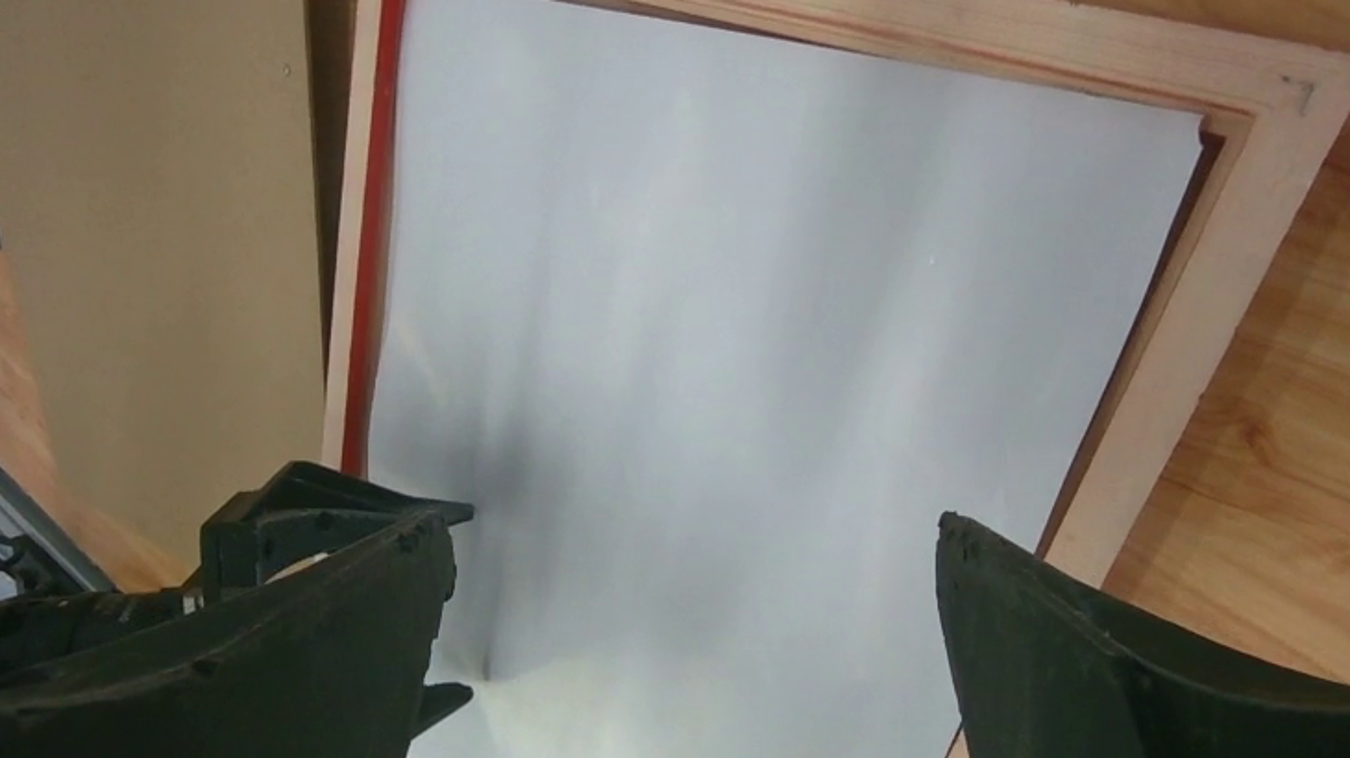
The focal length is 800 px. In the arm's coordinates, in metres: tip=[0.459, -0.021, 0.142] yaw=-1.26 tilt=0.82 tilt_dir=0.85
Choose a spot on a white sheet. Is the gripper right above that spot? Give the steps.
White sheet: at (773, 257)
Spot straight below the gripper: (890, 427)
Error right in the picture ≈ -0.041 m
Error up in the picture ≈ 0.054 m
Picture right, in the arm's axes = (cos(yaw), sin(yaw)) = (cos(-1.26), sin(-1.26)) = (0.306, -0.952)
Picture up, in the arm's axes = (-sin(yaw), cos(yaw)) = (0.952, 0.306)
Move = error right × picture right + error up × picture up = -0.041 × (0.306, -0.952) + 0.054 × (0.952, 0.306) = (0.039, 0.056) m
Target = tip + move = (0.459, -0.021) + (0.039, 0.056) = (0.498, 0.035) m
Distance to move = √(0.039² + 0.056²) = 0.068 m
Lined up (within 0.02 m)? 0.068 ≥ 0.02, so no
